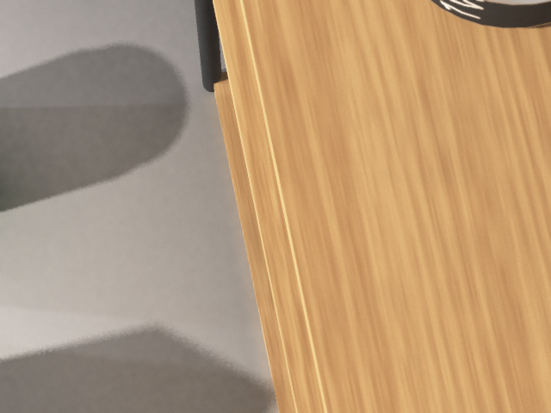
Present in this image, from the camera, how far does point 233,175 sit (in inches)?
49.44

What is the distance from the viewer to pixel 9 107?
1.282 meters

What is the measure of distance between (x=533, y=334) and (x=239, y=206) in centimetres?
52.1

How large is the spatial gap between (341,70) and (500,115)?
55 millimetres

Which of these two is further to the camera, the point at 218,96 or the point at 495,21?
the point at 218,96

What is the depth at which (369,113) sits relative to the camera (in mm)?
759

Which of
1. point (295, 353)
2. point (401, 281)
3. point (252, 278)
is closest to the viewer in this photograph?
point (401, 281)

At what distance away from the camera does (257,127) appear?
3.313ft

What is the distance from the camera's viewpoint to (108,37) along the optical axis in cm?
129.1

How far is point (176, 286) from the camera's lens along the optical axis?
4.133 feet

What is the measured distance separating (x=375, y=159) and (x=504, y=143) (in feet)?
0.141

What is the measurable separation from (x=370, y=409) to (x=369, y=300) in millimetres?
36

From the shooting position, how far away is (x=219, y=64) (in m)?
1.239

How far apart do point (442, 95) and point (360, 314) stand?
7.9cm

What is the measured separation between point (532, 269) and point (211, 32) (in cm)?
45.4

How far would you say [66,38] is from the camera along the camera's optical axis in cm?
129.1

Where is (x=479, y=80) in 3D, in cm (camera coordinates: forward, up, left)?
(76.2, 4.2, -6.8)

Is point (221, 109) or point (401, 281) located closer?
point (401, 281)

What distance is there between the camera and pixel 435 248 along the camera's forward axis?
2.459 feet

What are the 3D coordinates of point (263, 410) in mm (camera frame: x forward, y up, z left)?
(1245, -112, 6)

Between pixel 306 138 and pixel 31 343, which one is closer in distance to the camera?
pixel 306 138

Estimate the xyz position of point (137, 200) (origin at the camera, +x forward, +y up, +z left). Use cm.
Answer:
(127.0, 0.3, 7.7)

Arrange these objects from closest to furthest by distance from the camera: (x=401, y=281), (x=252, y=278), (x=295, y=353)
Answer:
(x=401, y=281) → (x=295, y=353) → (x=252, y=278)
